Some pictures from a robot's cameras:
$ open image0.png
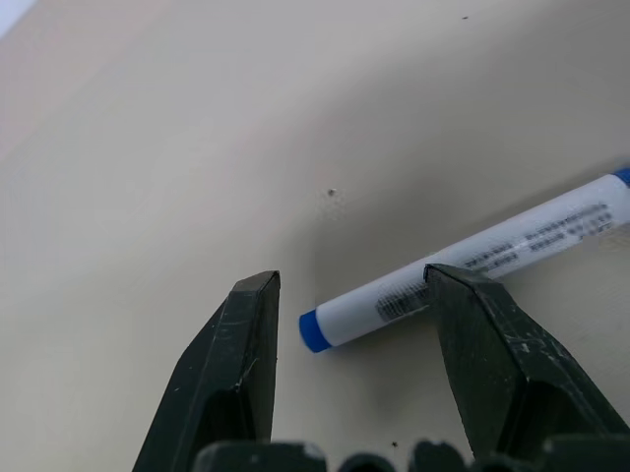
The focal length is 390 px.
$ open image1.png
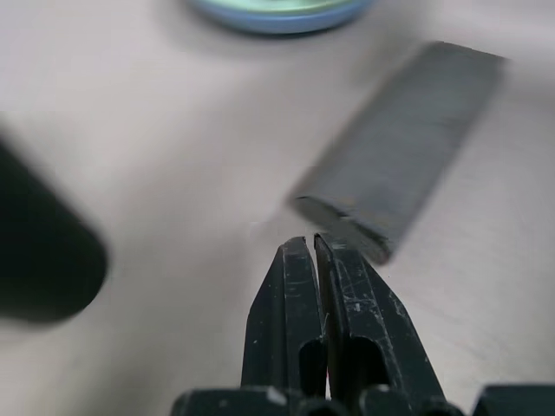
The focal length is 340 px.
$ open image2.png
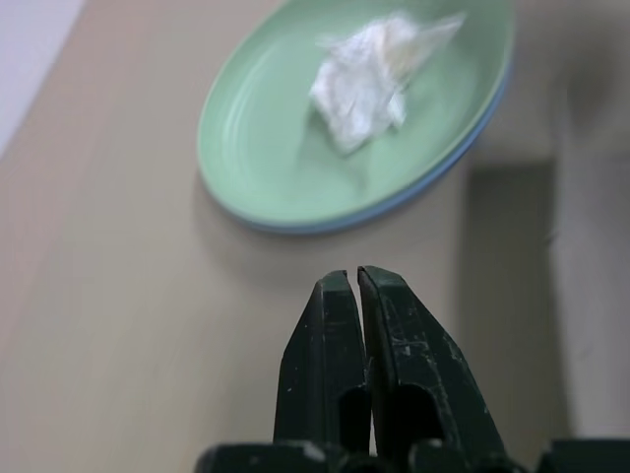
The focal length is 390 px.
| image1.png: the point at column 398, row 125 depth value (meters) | 0.193 |
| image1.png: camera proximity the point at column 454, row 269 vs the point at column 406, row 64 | point at column 454, row 269 |
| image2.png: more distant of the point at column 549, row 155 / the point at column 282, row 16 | point at column 282, row 16 |
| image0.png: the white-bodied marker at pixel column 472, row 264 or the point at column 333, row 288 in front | white-bodied marker at pixel column 472, row 264 |
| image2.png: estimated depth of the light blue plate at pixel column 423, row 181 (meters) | 0.183 |
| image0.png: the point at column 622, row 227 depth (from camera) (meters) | 0.105 |
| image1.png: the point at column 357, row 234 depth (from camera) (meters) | 0.159 |
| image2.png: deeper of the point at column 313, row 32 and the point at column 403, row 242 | point at column 313, row 32 |
